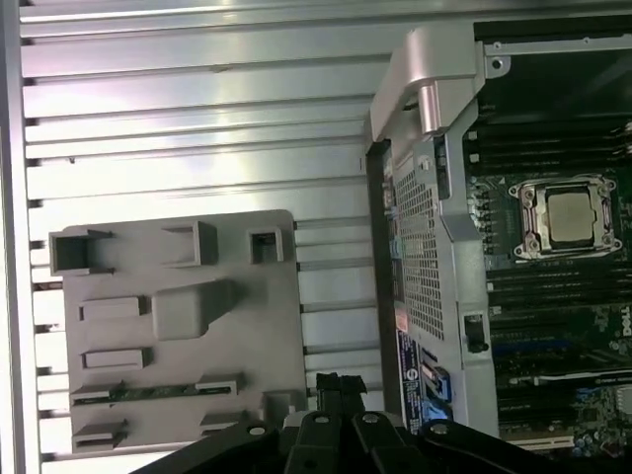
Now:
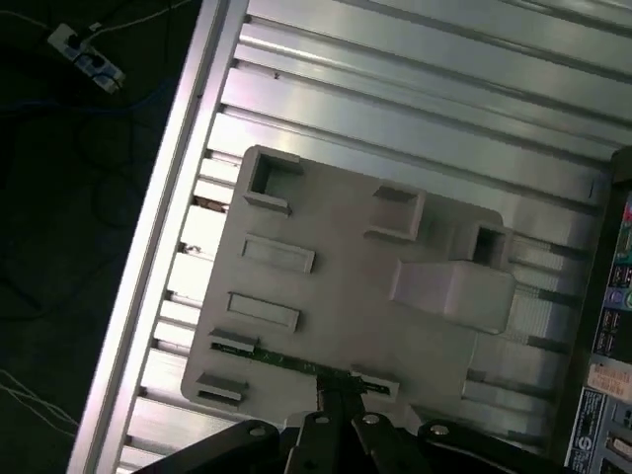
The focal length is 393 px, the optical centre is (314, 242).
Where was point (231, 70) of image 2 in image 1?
[29, 169]
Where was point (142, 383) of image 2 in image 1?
[42, 450]
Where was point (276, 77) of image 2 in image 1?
[73, 162]
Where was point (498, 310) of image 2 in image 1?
[188, 319]
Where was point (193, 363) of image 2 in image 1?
[76, 420]
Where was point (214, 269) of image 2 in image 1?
[67, 337]
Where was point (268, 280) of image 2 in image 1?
[113, 332]
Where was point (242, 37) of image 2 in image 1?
[28, 138]
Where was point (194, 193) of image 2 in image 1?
[33, 281]
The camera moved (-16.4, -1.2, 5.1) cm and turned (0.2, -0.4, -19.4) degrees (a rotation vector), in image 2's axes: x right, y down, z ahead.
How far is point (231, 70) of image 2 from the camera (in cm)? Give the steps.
In image 1: (29, 169)
Lens distortion: small
With the camera's turn undone = (29, 169) rotated by (-0.2, 0.4, 19.4) degrees = (73, 81)
Parallax in x = 73 − 231 = -158 px
Pixels from centre = 73 − 314 = -241 px
Depth = (focal length × move right − pixels from centre × move ahead) ÷ parallax = (393 × (-16.4) − (-241) × 5.1) ÷ (-158) = (-6445.2 − (-1229.1)) ÷ (-158) = -5216.1 ÷ (-158) = 33.0 cm
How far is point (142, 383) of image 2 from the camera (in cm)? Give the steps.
In image 1: (42, 450)
Lens distortion: small
With the camera's turn undone = (42, 450) rotated by (-0.2, 0.4, 19.4) degrees = (-8, 349)
Parallax in x = -8 − 142 = -150 px
Pixels from centre = -8 − 314 = -322 px
Depth = (focal length × move right − pixels from centre × move ahead) ÷ parallax = (393 × (-16.4) − (-322) × 5.1) ÷ (-150) = (-6445.2 − (-1642.2)) ÷ (-150) = -4803 ÷ (-150) = 32.0 cm
